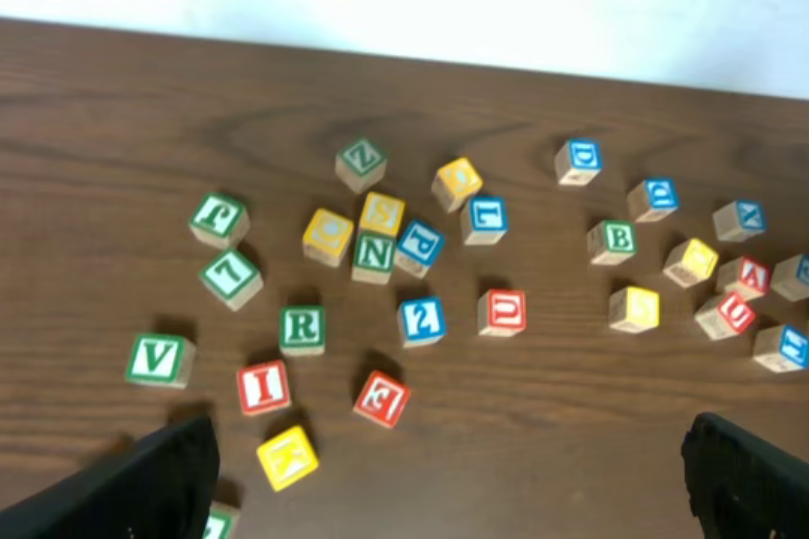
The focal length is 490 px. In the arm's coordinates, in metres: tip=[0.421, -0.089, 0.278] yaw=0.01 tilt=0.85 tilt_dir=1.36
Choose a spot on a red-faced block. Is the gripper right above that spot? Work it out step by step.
Red-faced block: at (261, 388)
Where the gripper would land: (348, 452)
Error right in the image ≈ -0.063 m
Error up in the image ≈ 0.039 m
Image right, in the arm's axes = (cos(yaw), sin(yaw)) = (cos(0.01), sin(0.01)) = (1.000, 0.010)
Image up, in the arm's axes = (-sin(yaw), cos(yaw)) = (-0.010, 1.000)
Move = error right × image right + error up × image up = -0.063 × (1.000, 0.010) + 0.039 × (-0.010, 1.000) = (-0.063, 0.038) m
Target = tip + move = (0.421, -0.089) + (-0.063, 0.038) = (0.358, -0.051) m
Distance to move = √((-0.063)² + 0.038²) = 0.074 m
Lined up (within 0.02 m)? 0.074 ≥ 0.02, so no
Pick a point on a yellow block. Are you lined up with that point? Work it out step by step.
Yellow block: at (381, 217)
Where the gripper would land: (348, 452)
Error right in the image ≈ 0.009 m
Error up in the image ≈ 0.172 m
Image right, in the arm's axes = (cos(yaw), sin(yaw)) = (cos(0.01), sin(0.01)) = (1.000, 0.010)
Image up, in the arm's axes = (-sin(yaw), cos(yaw)) = (-0.010, 1.000)
Move = error right × image right + error up × image up = 0.009 × (1.000, 0.010) + 0.172 × (-0.010, 1.000) = (0.007, 0.172) m
Target = tip + move = (0.421, -0.089) + (0.007, 0.172) = (0.428, 0.083) m
Distance to move = √(0.007² + 0.172²) = 0.172 m
Lined up (within 0.02 m)? 0.172 ≥ 0.02, so no
